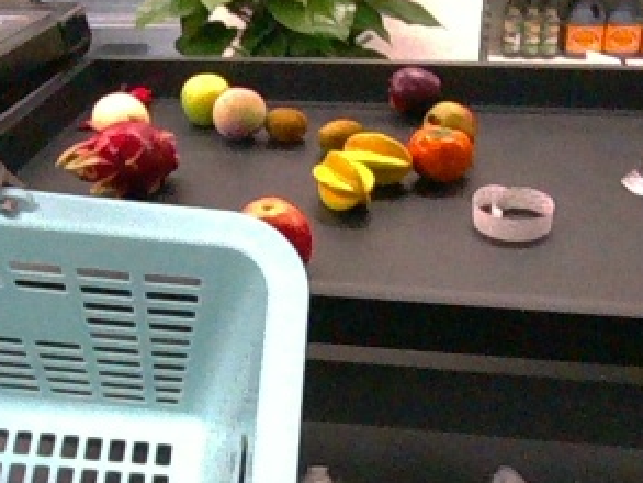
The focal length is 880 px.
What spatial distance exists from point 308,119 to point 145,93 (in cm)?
29.1

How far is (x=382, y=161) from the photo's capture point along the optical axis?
1.157m

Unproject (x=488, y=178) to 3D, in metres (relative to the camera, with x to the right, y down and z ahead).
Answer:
(0.226, -0.084, 1.195)

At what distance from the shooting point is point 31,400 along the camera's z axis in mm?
518

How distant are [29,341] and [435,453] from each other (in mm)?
388

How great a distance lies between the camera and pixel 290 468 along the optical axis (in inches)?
12.86

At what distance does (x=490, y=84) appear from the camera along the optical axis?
56.14 inches

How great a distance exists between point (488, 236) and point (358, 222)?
0.161 metres

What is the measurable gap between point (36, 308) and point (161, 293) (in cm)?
6.6

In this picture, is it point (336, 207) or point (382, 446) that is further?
point (336, 207)

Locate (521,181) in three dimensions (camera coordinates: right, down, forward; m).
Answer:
(0.269, -0.080, 1.185)

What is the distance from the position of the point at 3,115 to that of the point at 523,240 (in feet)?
2.528

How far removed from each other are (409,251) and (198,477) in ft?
1.832

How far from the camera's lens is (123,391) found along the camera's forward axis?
504 millimetres

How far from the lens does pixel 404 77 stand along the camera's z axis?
1387 millimetres

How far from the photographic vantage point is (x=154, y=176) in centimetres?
118.1

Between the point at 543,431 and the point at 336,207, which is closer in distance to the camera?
the point at 543,431

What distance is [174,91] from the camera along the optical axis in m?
1.515

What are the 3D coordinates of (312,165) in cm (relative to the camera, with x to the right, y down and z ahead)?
(-1.2, -10.6, 125.0)

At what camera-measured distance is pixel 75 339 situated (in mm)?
448
